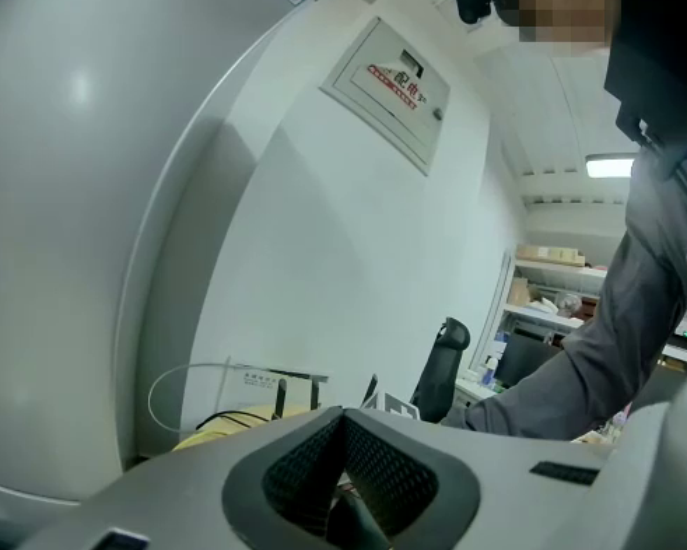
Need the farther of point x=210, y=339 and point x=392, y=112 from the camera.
Point x=392, y=112 lies farther out.
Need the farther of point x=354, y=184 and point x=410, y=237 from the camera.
Point x=410, y=237 lies farther out.
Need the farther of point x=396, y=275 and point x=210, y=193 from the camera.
Point x=396, y=275 lies farther out.
